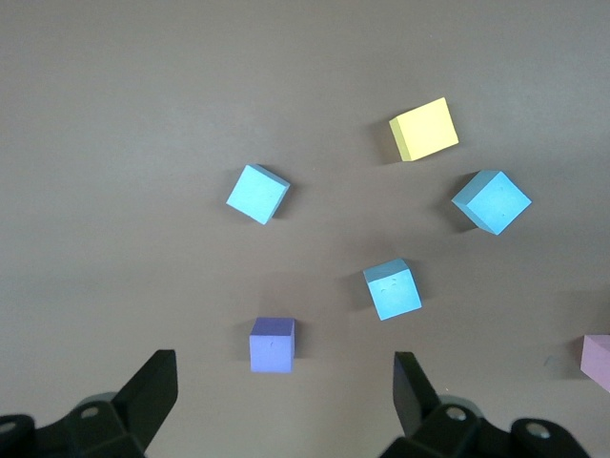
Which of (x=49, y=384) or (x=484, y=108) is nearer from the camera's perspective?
(x=484, y=108)

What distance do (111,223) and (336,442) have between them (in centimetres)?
52.0

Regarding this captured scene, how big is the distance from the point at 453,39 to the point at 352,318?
1.396ft

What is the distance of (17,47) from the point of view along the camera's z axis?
1.726 ft

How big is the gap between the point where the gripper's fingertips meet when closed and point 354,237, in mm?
405

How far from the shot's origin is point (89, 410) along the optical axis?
0.350 ft

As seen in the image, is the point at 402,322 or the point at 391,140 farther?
the point at 402,322

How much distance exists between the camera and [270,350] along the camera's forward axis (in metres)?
0.538

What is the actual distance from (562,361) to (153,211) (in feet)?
2.242

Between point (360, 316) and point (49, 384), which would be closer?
point (360, 316)

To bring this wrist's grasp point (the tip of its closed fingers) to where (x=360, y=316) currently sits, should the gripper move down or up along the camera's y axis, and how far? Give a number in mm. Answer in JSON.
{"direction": "down", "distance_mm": 69}

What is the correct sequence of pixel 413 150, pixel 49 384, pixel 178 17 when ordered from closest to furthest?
pixel 413 150
pixel 178 17
pixel 49 384

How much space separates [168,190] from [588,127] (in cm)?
61.0

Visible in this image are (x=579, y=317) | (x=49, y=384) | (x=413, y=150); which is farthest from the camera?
(x=49, y=384)

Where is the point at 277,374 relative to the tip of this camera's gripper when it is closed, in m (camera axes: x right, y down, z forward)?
(-0.040, 0.172, 0.447)

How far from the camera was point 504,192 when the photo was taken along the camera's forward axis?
475 millimetres

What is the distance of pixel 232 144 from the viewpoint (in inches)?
21.23

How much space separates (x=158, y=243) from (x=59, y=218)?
0.162 metres

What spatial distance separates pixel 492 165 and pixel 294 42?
1.076 ft

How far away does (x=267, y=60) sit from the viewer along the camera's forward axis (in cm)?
51.3

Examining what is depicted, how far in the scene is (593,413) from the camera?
1.956 feet

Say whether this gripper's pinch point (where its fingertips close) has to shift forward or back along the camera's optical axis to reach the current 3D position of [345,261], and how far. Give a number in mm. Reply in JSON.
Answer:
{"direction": "forward", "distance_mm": 402}

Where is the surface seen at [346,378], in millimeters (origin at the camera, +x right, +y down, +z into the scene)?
(63, 239, 606)

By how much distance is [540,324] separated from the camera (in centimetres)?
57.1

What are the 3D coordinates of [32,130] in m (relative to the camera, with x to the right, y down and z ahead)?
(-0.413, -0.154, 0.549)

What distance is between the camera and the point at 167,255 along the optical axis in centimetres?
57.9

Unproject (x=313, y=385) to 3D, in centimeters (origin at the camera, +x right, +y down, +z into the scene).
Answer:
(0.8, 25.2, 61.2)
